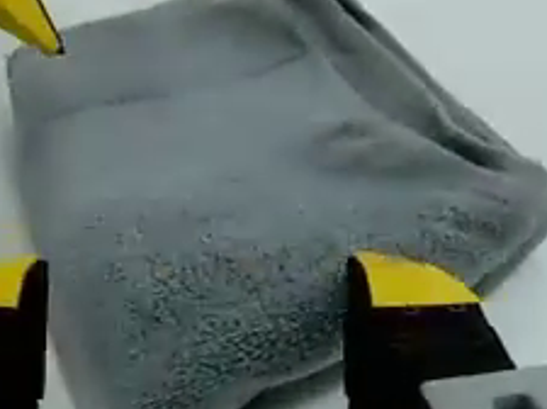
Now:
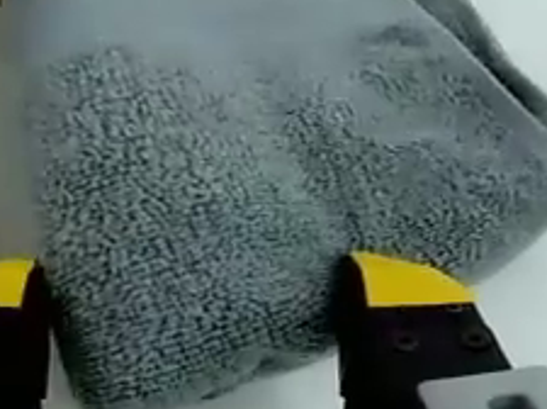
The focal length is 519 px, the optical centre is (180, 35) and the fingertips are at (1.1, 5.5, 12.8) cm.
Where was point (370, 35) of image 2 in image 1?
[323, 135]
